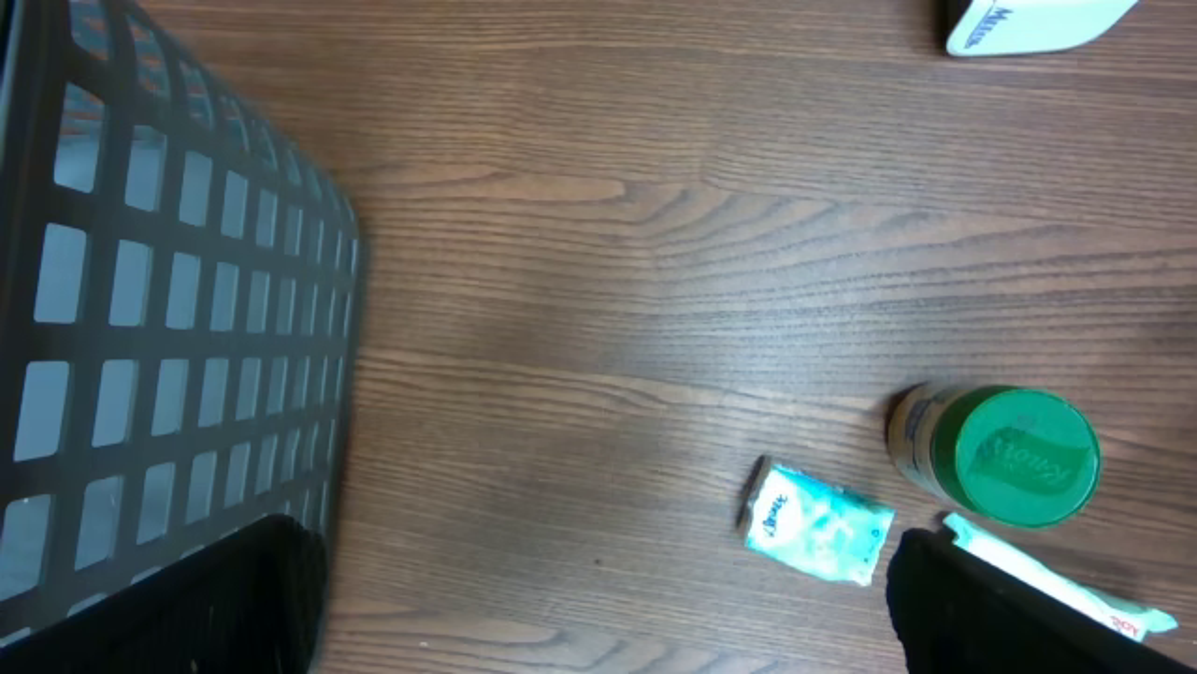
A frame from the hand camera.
The span of the teal packet at <816, 527> from edge to edge is 5.0cm.
End to end, the teal packet at <816, 527> spans about 7.7cm.
Judging by eye, the teal packet at <816, 527> is 34.3cm from the camera.
